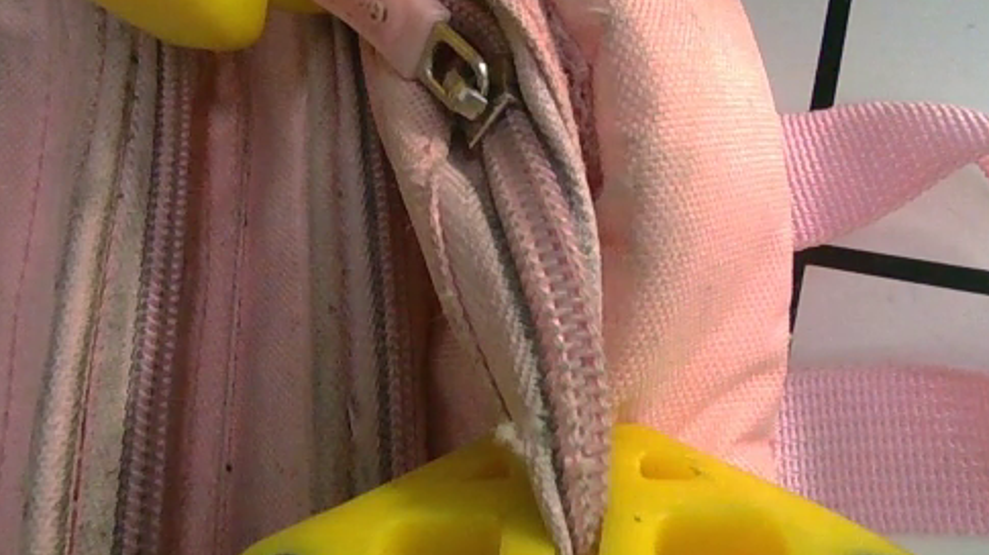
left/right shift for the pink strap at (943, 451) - 5.9 centimetres right.
